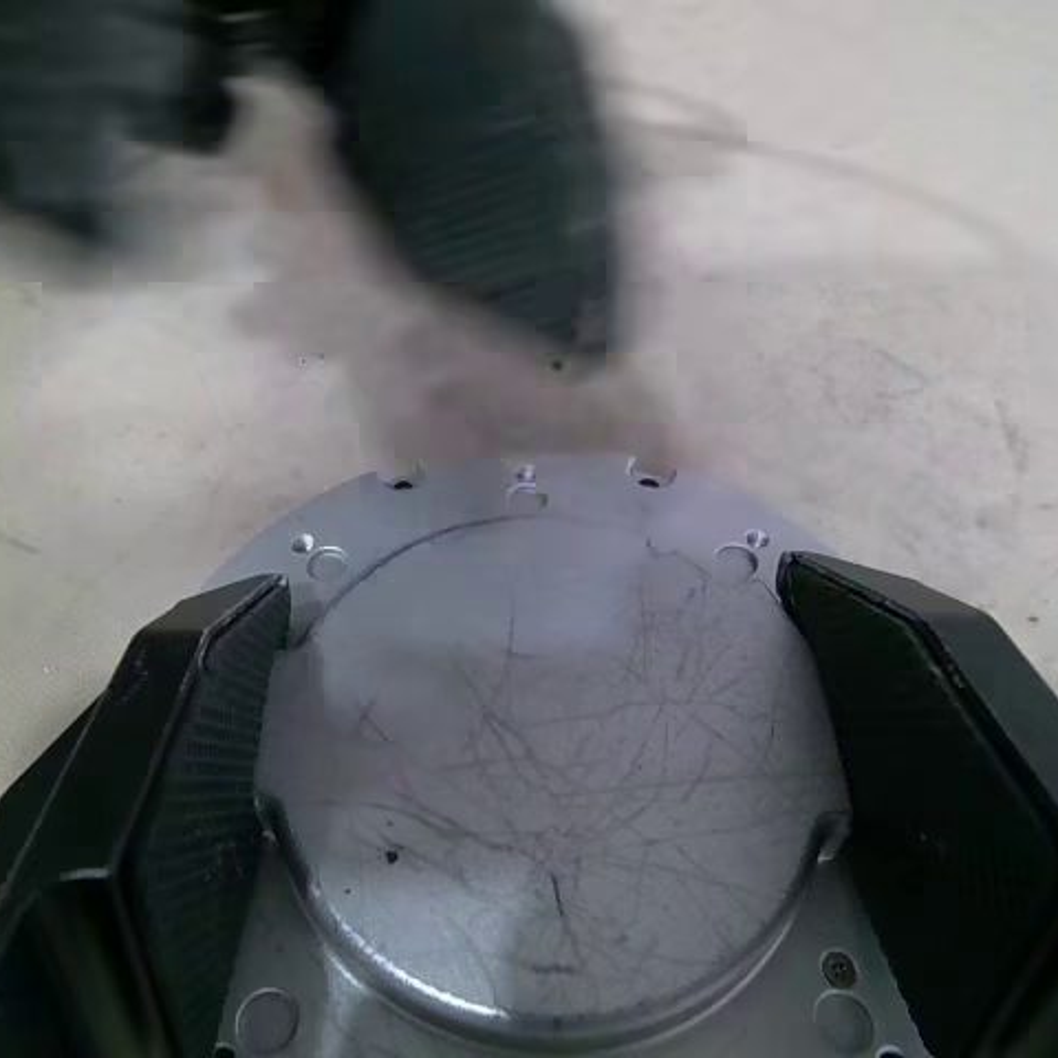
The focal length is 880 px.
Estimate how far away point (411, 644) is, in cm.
10.0
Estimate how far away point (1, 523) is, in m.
0.144
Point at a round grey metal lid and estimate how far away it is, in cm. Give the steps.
Location: (549, 772)
Opposite edges: (260, 784), (823, 708)
Apparent size = √((823 − 260)² + (784 − 708)²) = 568 px
True size ≈ 6.0 cm
Distance = focal length × true size ÷ apparent size = 880 × 6.0 ÷ 568 = 9.3 cm
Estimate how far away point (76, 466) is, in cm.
15.2
